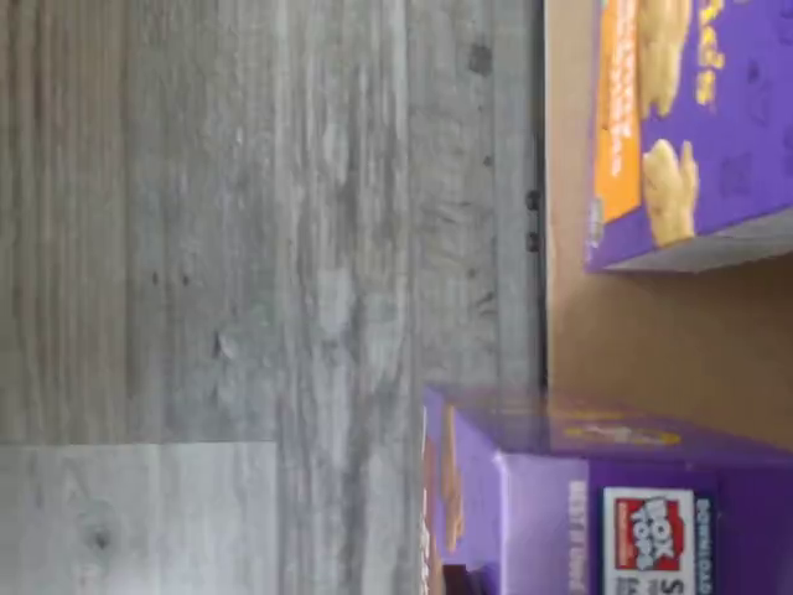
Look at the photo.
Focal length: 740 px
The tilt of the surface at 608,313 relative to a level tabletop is 2 degrees.
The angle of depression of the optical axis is 88 degrees.
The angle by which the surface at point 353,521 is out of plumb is 90 degrees.
